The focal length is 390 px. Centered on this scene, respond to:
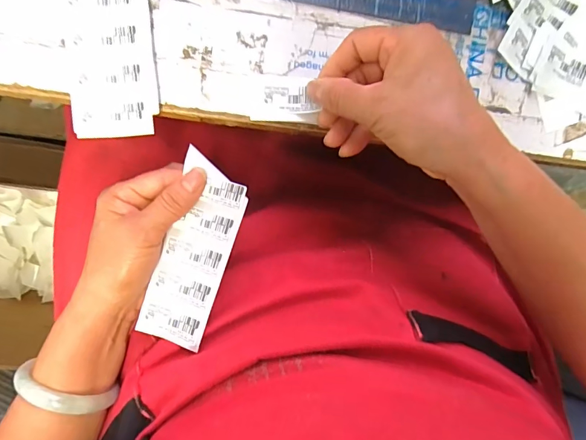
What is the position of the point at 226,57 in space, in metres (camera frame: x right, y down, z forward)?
(-0.049, -0.119, 0.285)

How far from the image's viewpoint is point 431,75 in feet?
0.721

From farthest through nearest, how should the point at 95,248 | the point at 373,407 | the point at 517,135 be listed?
the point at 517,135, the point at 95,248, the point at 373,407

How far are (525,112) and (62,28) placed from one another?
356 mm

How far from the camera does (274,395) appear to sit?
23.3cm

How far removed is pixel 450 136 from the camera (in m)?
0.215

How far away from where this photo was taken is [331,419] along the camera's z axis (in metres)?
0.211

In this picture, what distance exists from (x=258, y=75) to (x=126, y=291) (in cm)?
18.2

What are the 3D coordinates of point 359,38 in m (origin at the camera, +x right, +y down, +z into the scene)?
(0.043, -0.117, 0.251)

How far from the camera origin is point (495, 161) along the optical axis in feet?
0.701

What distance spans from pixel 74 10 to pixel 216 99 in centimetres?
10.7

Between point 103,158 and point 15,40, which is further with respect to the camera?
point 103,158

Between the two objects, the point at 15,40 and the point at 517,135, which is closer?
the point at 15,40

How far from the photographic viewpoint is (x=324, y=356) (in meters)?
0.245

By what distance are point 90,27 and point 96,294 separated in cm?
18.1

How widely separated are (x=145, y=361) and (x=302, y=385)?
0.427 feet

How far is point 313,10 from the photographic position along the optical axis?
0.292 metres

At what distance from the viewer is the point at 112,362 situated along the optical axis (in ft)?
0.946

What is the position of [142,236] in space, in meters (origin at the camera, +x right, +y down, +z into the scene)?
(-0.101, 0.011, 0.260)

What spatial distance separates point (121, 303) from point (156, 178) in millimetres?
92

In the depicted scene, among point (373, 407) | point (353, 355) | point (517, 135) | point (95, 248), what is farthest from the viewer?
point (517, 135)

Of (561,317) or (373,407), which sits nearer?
(373,407)

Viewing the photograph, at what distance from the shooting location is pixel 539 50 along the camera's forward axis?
1.010 ft
